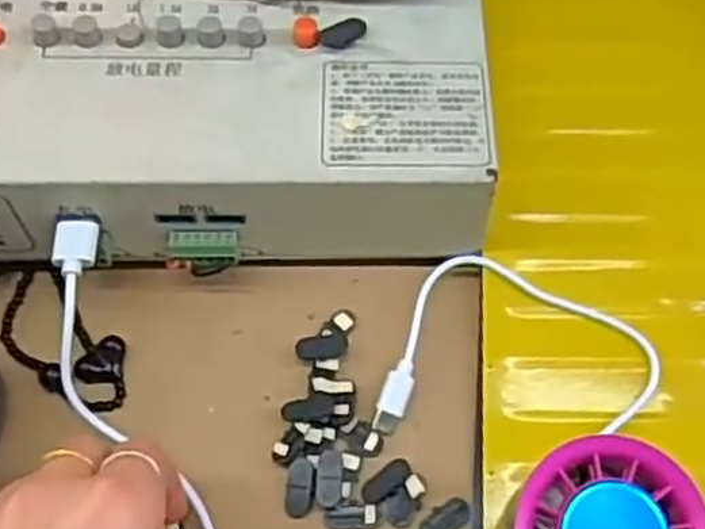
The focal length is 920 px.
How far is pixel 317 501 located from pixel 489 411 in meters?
0.069

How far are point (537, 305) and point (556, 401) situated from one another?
3.8 cm

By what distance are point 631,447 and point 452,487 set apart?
75mm

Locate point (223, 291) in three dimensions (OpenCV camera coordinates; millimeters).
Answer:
(-51, 11, 372)

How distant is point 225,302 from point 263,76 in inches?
3.85

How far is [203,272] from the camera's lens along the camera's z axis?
381 millimetres

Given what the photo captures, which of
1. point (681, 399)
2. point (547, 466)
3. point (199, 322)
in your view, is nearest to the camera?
point (547, 466)

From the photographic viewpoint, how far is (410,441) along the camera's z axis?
0.337 metres

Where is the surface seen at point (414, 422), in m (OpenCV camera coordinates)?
(0.023, 0.058, 0.339)

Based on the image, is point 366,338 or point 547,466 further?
point 366,338

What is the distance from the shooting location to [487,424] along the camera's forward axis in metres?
0.335

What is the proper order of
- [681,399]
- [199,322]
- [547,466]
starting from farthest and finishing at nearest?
[199,322], [681,399], [547,466]

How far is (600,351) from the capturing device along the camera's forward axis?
33.4 cm

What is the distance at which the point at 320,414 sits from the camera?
0.342 m

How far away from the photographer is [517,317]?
1.139 feet

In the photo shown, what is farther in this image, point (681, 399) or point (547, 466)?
point (681, 399)

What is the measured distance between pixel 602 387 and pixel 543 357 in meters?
0.024

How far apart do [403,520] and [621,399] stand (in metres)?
0.088

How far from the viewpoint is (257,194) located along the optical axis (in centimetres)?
39.9

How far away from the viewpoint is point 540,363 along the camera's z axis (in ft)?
1.111

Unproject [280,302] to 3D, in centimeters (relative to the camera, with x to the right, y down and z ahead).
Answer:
(-2.8, 1.5, 37.1)

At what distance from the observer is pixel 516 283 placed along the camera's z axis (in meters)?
0.352

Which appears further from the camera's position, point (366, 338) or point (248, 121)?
point (248, 121)
